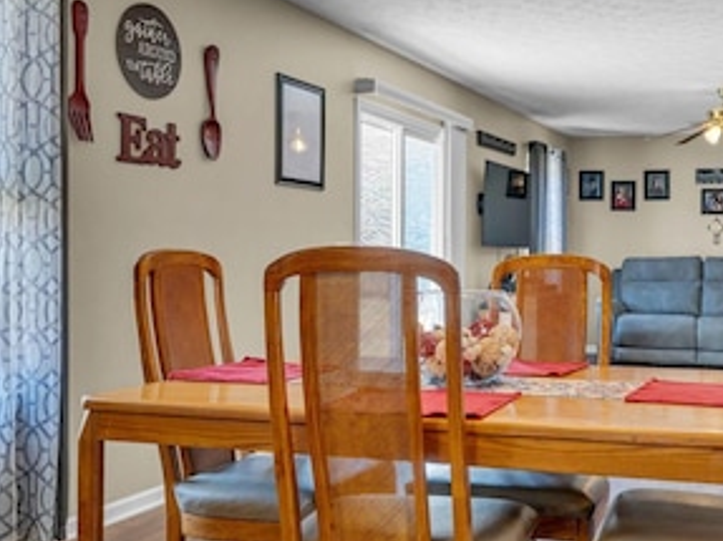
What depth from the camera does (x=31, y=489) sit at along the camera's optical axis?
3407mm

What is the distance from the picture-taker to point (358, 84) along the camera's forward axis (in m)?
5.56

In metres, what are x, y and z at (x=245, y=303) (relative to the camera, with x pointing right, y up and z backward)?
(-0.53, -0.15, -4.73)

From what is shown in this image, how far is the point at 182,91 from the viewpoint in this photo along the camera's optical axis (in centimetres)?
423

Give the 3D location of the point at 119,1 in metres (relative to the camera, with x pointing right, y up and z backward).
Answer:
(-0.91, 1.04, -3.90)

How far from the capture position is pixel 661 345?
8.59 meters

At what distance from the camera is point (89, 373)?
3749 mm

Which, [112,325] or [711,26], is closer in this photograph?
[112,325]

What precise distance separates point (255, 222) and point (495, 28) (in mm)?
1771

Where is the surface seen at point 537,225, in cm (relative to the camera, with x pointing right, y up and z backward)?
(159, 41, -854)

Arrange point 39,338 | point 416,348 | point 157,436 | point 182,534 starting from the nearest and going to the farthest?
point 416,348
point 157,436
point 182,534
point 39,338

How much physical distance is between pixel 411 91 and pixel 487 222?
1.59 metres

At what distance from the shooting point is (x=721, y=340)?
328 inches

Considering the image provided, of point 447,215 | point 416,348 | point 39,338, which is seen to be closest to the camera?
point 416,348

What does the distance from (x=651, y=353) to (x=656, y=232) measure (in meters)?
1.67

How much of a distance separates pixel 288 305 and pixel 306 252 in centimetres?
302

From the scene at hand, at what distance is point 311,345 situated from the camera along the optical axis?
1.75 metres

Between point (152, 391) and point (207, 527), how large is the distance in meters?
0.38

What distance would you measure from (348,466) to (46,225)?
1961 millimetres

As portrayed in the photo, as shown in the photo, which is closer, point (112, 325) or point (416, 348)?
point (416, 348)

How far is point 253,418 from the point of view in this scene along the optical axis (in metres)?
2.00

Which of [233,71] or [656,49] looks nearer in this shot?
[233,71]

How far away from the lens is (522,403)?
198 centimetres
